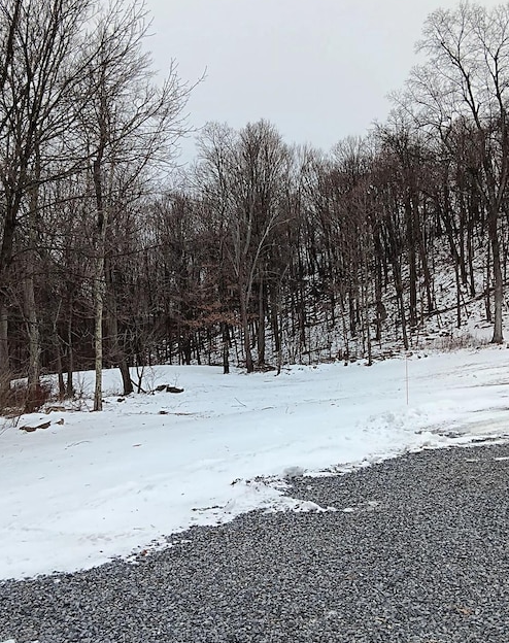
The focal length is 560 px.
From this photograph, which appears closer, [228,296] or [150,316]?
[150,316]

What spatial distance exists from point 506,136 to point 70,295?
1790cm

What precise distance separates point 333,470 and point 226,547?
7.12 ft

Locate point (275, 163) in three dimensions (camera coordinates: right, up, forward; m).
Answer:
(1.17, 8.81, 30.91)

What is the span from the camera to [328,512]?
456cm

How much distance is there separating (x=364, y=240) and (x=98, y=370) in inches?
682

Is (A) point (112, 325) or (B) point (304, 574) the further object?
(A) point (112, 325)

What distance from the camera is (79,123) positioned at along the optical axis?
335 inches

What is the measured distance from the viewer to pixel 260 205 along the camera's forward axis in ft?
98.4

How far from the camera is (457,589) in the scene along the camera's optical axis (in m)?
3.07

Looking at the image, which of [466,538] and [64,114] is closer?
[466,538]

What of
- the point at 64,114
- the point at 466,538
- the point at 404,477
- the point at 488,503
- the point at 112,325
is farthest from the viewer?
the point at 112,325

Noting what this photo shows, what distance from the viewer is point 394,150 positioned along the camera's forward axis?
3386cm

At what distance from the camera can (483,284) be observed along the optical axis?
2981 cm

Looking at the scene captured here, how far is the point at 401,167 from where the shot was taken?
32651mm

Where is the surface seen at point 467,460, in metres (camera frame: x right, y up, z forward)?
(2.25, -1.46, 5.98)

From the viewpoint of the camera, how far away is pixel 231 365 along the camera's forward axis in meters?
33.7

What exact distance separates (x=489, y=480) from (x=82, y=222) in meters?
8.72

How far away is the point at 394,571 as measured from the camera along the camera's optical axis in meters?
3.36

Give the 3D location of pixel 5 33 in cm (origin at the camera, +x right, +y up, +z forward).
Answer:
(-383, 444, 861)

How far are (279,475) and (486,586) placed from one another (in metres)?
2.79

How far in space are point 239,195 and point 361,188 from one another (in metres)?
6.35

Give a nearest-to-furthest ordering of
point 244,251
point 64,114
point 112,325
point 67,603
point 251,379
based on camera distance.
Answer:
point 67,603 < point 64,114 < point 112,325 < point 251,379 < point 244,251
